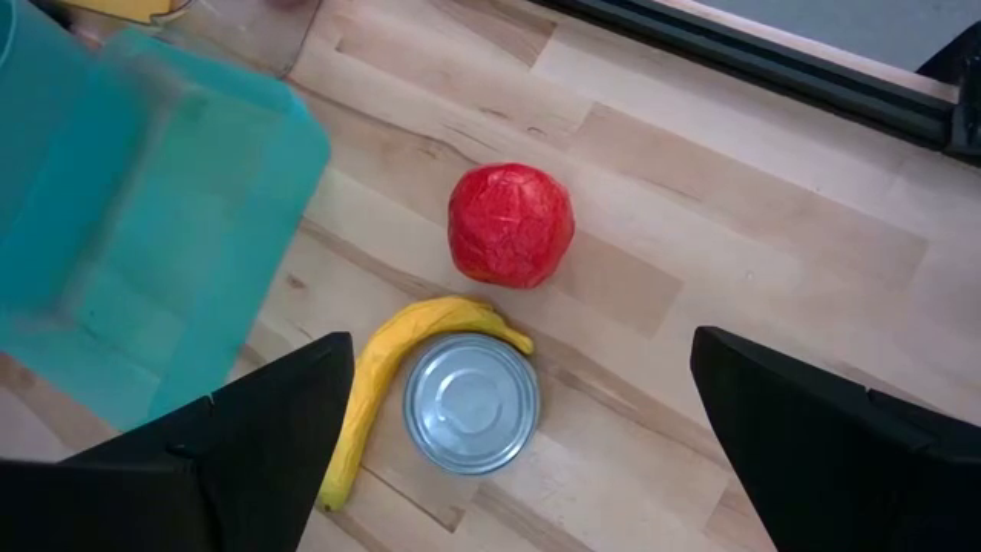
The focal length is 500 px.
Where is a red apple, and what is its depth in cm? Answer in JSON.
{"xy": [511, 226], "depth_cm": 27.6}
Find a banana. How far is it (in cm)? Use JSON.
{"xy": [370, 370], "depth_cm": 32.3}
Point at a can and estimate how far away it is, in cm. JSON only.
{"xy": [471, 402], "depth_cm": 31.1}
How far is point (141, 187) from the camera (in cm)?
43.7
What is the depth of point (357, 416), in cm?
32.4
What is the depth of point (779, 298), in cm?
30.7
